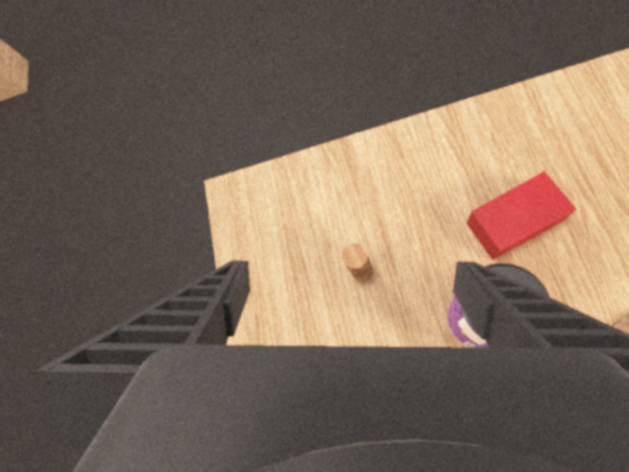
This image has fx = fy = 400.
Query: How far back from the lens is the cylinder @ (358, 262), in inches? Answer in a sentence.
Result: In camera coordinates, the cylinder @ (358, 262) has a depth of 15.7in.
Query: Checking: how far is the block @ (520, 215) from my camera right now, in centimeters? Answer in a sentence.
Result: The distance between the lens and the block @ (520, 215) is 41.0cm.
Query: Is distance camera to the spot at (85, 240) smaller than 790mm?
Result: No
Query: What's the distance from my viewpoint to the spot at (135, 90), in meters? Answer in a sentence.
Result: The range from the camera to the spot at (135, 90) is 1.768m.
